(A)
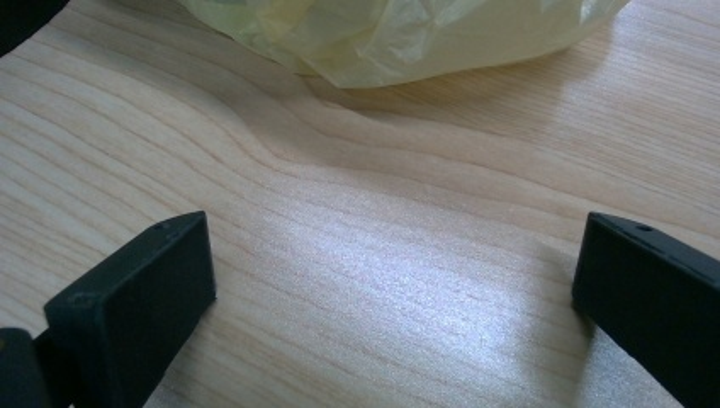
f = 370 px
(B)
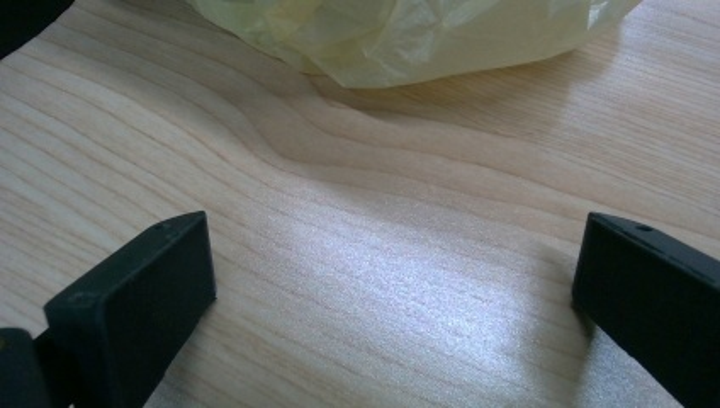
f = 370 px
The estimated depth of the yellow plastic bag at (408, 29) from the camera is 4.3 inches.
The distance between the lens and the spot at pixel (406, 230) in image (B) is 4.2 inches.
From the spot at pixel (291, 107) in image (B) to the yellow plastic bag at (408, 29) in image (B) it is 1.8 inches.
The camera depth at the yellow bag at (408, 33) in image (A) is 4.4 inches.
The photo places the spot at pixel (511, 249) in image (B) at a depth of 4.1 inches.
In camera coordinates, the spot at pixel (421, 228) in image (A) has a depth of 4.2 inches.
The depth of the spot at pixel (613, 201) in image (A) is 4.3 inches.
